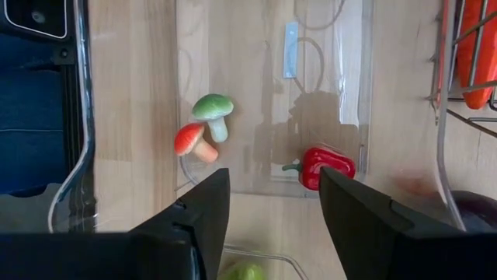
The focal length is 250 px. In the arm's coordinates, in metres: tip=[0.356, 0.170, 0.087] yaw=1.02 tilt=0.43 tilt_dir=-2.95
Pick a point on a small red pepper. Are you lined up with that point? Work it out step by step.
Small red pepper: pixel (321, 155)
Going straight down, the gripper lands at: (294, 160)
Gap right in the picture ≈ 0.021 m
Gap up in the picture ≈ 0.007 m
Picture right, in the arm's axes = (cos(yaw), sin(yaw)) = (cos(1.02), sin(1.02)) = (0.523, 0.852)
Picture up, in the arm's axes = (-sin(yaw), cos(yaw)) = (-0.852, 0.523)
Move = gap right × picture right + gap up × picture up = 0.021 × (0.523, 0.852) + 0.007 × (-0.852, 0.523) = (0.005, 0.022) m
Target = tip + move = (0.356, 0.170) + (0.005, 0.022) = (0.361, 0.192) m
Length of the move = √(0.005² + 0.022²) = 0.023 m
Lined up (within 0.02 m)? 0.023 ≥ 0.02, so no
